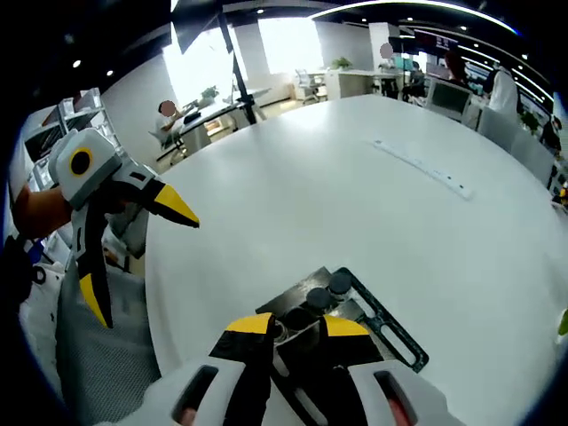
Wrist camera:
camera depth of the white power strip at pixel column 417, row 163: 0.337 m
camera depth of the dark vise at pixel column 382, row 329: 0.162 m
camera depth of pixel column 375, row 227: 0.253 m
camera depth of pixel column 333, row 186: 0.326 m
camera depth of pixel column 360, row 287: 0.198 m
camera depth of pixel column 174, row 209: 0.136 m
